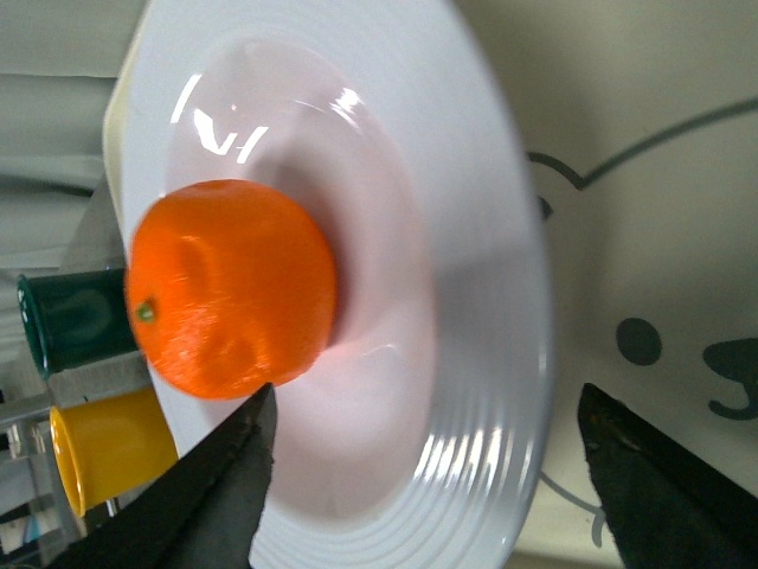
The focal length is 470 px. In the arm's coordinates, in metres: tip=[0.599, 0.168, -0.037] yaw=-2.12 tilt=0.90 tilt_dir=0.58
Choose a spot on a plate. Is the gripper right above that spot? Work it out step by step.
Plate: pixel (458, 317)
Spot straight below the gripper: (449, 384)
Offset right in the image ≈ 0.003 m
Offset up in the image ≈ 0.016 m
Image right, in the arm's axes = (cos(yaw), sin(yaw)) = (cos(-2.12), sin(-2.12)) = (-0.522, -0.853)
Image up, in the arm's axes = (-sin(yaw), cos(yaw)) = (0.853, -0.522)
Move = offset right × image right + offset up × image up = 0.003 × (-0.522, -0.853) + 0.016 × (0.853, -0.522) = (0.012, -0.011) m
New position = tip + move = (0.599, 0.168) + (0.012, -0.011) = (0.611, 0.157) m
Length of the move = √(0.012² + (-0.011)²) = 0.016 m
Lined up (within 0.02 m)? 0.016 < 0.02, so yes
